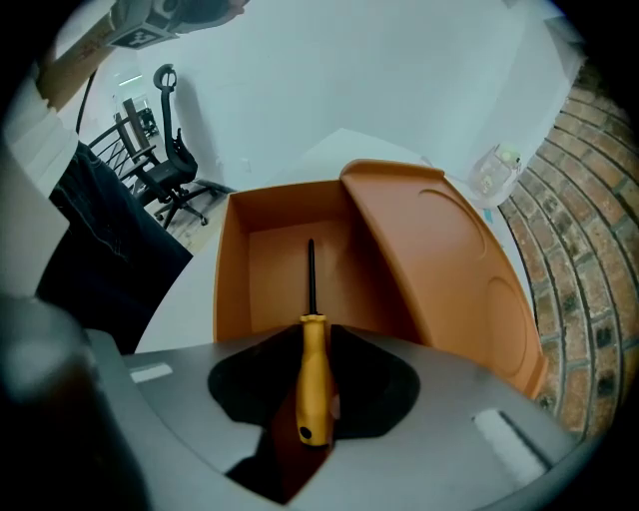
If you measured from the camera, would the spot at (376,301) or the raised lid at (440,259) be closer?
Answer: The raised lid at (440,259).
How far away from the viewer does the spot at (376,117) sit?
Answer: Roughly 41.3 cm.
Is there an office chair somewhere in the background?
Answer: Yes, a black one.
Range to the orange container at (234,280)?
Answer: Roughly 10.2 cm.
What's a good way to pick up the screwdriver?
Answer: Grip it by the handle.
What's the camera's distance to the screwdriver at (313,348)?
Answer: Roughly 9.8 cm.
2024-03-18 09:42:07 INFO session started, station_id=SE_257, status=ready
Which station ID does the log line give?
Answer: The station ID in the log is SE_257.
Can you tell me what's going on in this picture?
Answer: A gripper holds a yellow-handled screwdriver in front of an open orange box with its lid leaning to one side, in a room with white walls, a brick surface and an office chair.
